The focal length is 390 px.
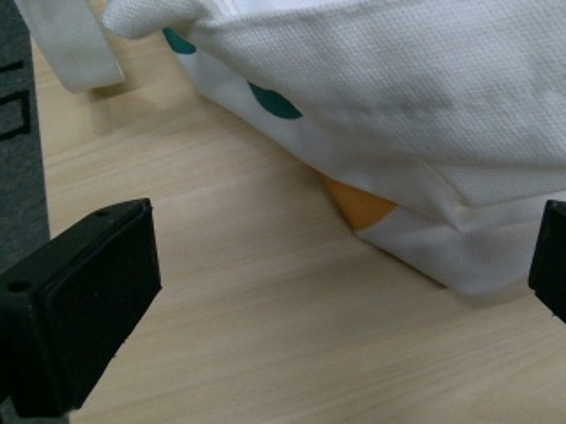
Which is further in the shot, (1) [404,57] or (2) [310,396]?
(2) [310,396]

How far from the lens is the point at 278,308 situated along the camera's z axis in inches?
6.24

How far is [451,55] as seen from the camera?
0.07m

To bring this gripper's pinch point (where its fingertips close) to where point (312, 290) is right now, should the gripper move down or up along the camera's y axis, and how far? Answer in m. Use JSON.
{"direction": "down", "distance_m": 0.030}

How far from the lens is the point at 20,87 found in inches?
40.46

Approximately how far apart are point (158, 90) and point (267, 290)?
11.2cm

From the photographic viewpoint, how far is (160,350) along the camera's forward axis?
6.40 inches

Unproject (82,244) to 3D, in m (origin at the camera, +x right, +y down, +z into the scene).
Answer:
(-0.036, 0.006, 0.072)

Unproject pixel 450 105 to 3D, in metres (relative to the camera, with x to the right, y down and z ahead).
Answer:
(0.035, -0.022, 0.078)

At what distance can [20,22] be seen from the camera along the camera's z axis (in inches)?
42.53

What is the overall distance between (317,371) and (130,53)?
17.7cm

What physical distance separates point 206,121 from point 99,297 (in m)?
0.13

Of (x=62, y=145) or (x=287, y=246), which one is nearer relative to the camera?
(x=287, y=246)

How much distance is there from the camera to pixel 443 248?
132 millimetres

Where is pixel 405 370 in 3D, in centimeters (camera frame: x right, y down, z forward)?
(4.8, 6.1, 14.4)

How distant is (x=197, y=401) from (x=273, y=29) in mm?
140

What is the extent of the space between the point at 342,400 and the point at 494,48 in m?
0.13

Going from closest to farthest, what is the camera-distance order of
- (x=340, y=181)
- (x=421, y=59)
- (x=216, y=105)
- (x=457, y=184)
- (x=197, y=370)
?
(x=421, y=59) → (x=457, y=184) → (x=340, y=181) → (x=197, y=370) → (x=216, y=105)

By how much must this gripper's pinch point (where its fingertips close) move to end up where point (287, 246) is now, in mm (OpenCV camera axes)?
(-18, 13, 54)

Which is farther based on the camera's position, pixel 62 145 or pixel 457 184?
pixel 62 145

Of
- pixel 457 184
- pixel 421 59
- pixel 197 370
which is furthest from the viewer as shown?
pixel 197 370

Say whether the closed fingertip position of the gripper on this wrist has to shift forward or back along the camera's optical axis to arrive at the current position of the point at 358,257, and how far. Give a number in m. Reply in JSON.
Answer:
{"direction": "forward", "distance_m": 0.047}

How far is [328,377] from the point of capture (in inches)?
5.86

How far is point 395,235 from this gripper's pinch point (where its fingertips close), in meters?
0.04

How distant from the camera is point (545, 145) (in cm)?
7.5

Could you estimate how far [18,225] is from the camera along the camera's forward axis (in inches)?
36.81

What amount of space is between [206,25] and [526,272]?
0.412ft
